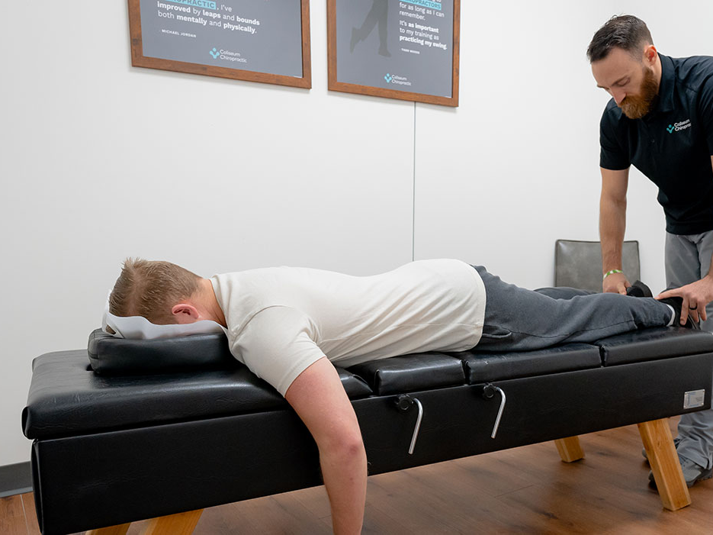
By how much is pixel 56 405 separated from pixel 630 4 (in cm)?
335

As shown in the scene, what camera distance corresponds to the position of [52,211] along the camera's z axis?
6.73 feet

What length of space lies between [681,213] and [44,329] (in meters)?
2.22

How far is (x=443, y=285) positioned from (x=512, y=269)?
62.0 inches

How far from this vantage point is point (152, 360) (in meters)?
1.28

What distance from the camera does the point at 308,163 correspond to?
2470mm

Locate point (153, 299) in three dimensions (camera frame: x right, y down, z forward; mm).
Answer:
(-435, 69, 1319)

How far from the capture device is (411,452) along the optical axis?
4.46ft

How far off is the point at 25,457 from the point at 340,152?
1.59 metres

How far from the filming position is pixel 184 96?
2235 mm

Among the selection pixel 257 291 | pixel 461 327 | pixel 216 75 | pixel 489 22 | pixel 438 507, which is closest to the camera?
pixel 257 291

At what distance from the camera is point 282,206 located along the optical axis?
95.5 inches

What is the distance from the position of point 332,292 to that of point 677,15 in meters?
2.66

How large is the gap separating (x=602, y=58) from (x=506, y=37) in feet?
3.93

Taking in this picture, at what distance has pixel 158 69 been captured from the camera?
218 cm

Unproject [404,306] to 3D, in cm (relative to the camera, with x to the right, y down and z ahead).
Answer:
(12, 10, 149)

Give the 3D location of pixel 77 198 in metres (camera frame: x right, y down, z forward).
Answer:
(-0.94, -0.23, 2.08)

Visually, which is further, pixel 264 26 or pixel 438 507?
pixel 264 26

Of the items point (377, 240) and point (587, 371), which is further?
point (377, 240)

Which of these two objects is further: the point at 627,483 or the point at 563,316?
the point at 627,483

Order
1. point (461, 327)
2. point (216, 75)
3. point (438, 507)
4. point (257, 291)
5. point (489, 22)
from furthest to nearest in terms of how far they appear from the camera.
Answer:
point (489, 22)
point (216, 75)
point (438, 507)
point (461, 327)
point (257, 291)

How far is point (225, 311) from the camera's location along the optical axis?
4.37 feet

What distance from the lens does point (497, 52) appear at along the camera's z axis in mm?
2926
